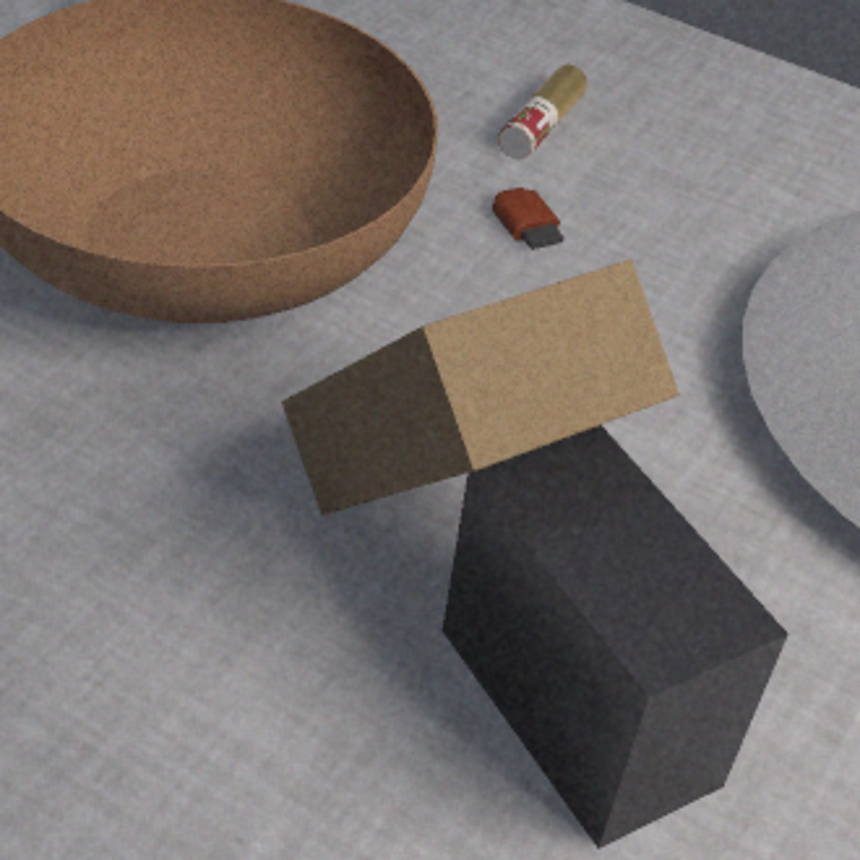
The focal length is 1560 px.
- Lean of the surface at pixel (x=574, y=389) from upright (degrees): 51
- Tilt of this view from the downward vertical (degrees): 46
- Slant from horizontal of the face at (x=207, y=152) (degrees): 29
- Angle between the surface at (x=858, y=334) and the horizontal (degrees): 17
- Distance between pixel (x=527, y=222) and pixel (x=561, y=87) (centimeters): 10.2
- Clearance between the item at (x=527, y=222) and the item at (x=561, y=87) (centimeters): 2.9
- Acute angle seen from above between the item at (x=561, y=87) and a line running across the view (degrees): 62
